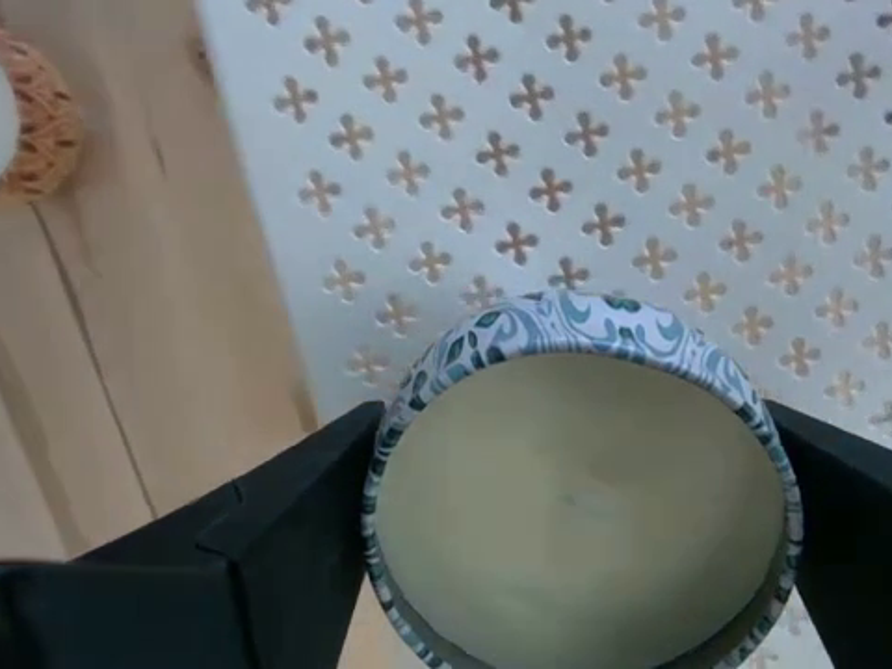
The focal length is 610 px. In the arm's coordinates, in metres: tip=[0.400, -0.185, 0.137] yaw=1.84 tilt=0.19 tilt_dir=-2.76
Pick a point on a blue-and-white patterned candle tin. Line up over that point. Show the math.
Blue-and-white patterned candle tin: pixel (580, 463)
Going straight down, the gripper lands at: (581, 433)
Offset right in the image ~ -0.003 m
Offset up in the image ~ 0.006 m (measured parallel to the ground, though from here the point appears below the landing spot)
Image right, in the arm's axes = (cos(yaw), sin(yaw)) = (cos(1.84), sin(1.84)) = (-0.266, 0.964)
Image up, in the arm's axes = (-sin(yaw), cos(yaw)) = (-0.964, -0.266)
Move = offset right * image right + offset up * image up = -0.003 * (-0.266, 0.964) + 0.006 * (-0.964, -0.266) = (-0.005, -0.004) m
Goal = tip + move = (0.400, -0.185) + (-0.005, -0.004) = (0.395, -0.189) m
Distance to move = sqrt((-0.005)**2 + (-0.004)**2) = 0.006 m
Lined up before the move (within 0.02 m)? 0.006 < 0.02, so yes
